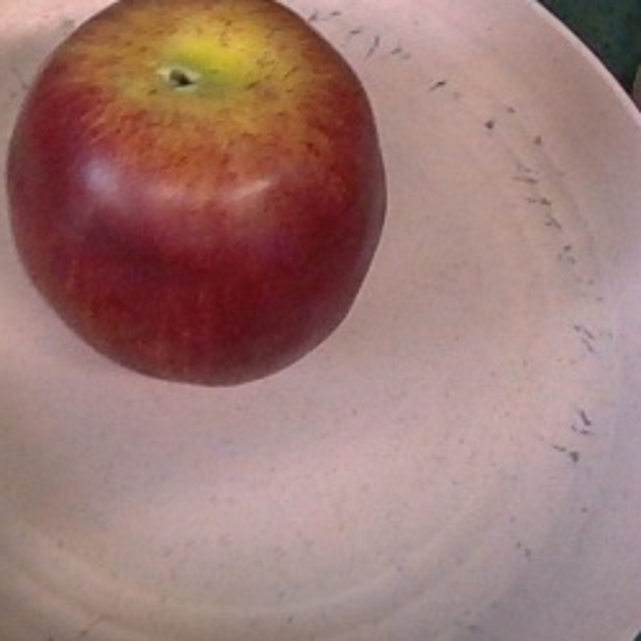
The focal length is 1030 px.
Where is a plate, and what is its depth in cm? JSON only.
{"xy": [308, 591], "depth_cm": 22.2}
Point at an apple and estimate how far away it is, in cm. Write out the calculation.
Pixel: (193, 147)
Opposite edges: (22, 111), (372, 251)
Size in pixels = √((372 − 22)² + (251 − 111)²) = 377 px
Real size ≈ 7.3 cm
Depth = focal length × real size ÷ size in pixels = 1030 × 7.3 ÷ 377 = 19.9 cm
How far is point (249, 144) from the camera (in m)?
0.186
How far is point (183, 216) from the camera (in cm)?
18.3
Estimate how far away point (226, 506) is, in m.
0.226
